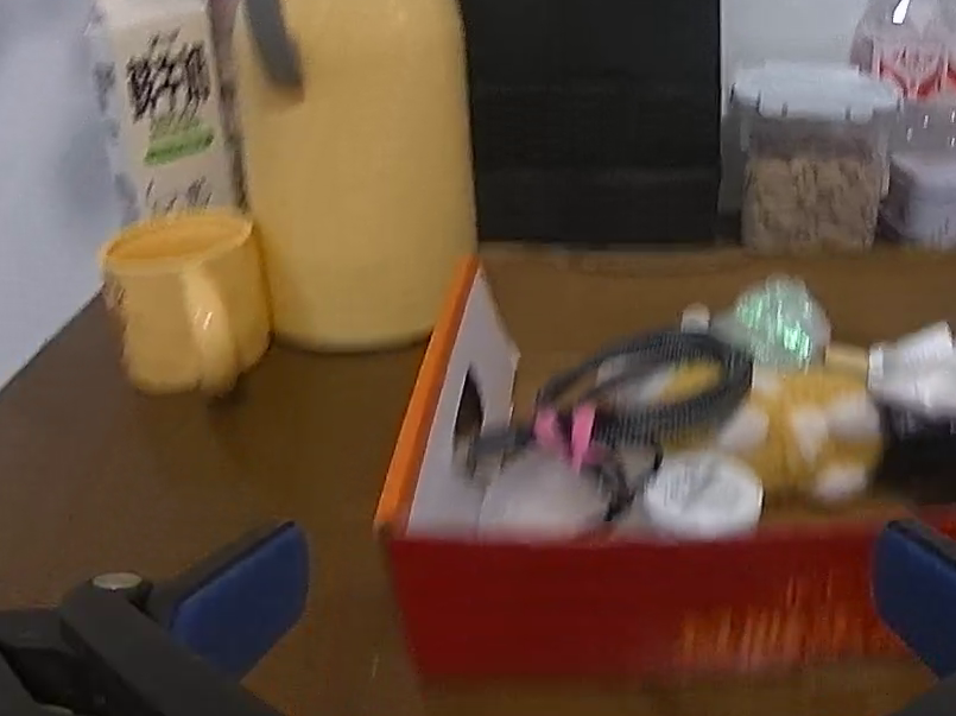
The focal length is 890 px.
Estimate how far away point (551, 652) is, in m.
0.27
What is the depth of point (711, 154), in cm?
61.4
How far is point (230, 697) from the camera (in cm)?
7.0
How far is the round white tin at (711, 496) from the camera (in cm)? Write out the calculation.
Physical span ≈ 4.1 cm
Opposite edges: (641, 496), (763, 496)
Span in the image = 763 - 641 = 122 px
Depth = focal length · physical span / span in the image = 890 · 4.1 / 122 = 29.9 cm
